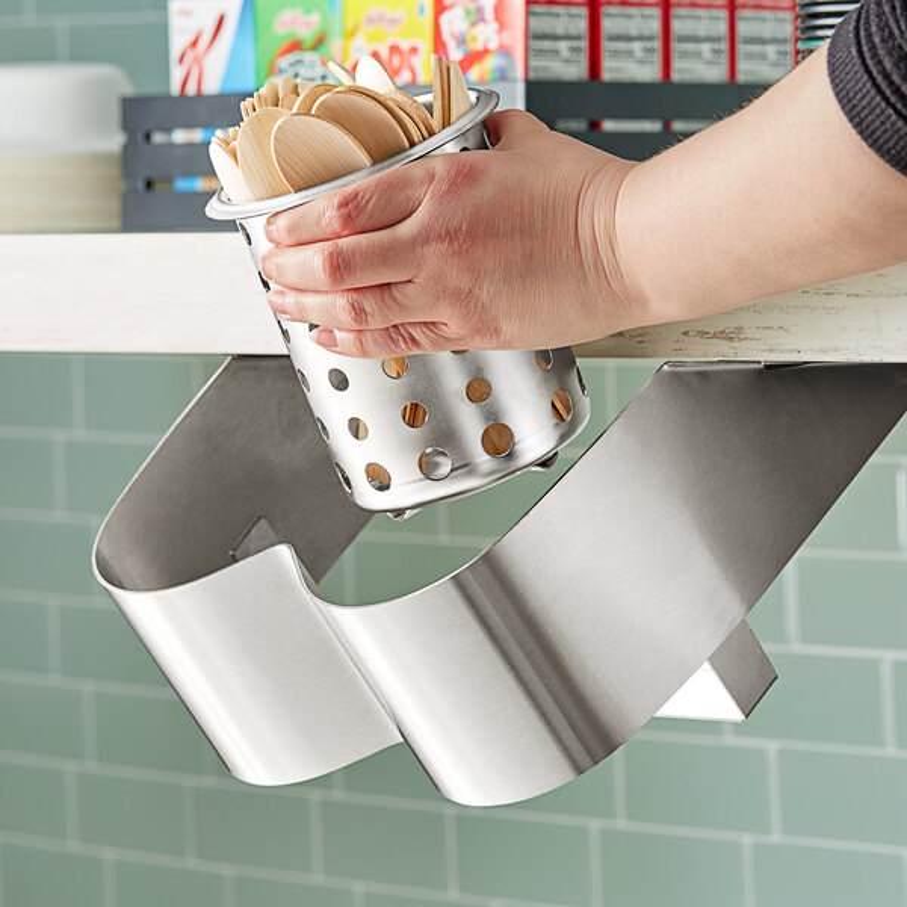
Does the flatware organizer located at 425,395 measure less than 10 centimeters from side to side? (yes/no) No
